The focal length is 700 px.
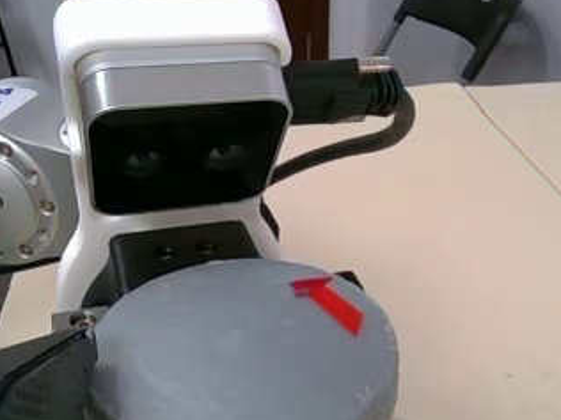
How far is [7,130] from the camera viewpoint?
236 millimetres

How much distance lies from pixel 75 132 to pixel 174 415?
7.9cm

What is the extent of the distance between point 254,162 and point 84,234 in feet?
0.161

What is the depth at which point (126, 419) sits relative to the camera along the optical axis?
0.093 m

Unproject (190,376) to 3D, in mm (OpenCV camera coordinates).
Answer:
(-13, 24, 99)

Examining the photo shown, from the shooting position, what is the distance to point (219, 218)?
181 millimetres

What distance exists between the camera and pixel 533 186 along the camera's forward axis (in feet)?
1.772

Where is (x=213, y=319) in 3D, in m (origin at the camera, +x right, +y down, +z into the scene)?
(-0.011, 0.018, 0.111)

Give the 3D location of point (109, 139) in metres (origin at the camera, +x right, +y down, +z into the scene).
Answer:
(-0.034, -0.014, 0.142)

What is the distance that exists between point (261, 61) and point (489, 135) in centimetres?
51.6

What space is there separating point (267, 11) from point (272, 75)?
1.5cm

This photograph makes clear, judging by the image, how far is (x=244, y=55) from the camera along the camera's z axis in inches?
5.73

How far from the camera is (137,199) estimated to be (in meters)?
0.165

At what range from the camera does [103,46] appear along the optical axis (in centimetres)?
14.0

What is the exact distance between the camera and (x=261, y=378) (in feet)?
0.322

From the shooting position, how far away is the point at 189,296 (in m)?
0.118

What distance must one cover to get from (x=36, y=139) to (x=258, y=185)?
10.4 cm
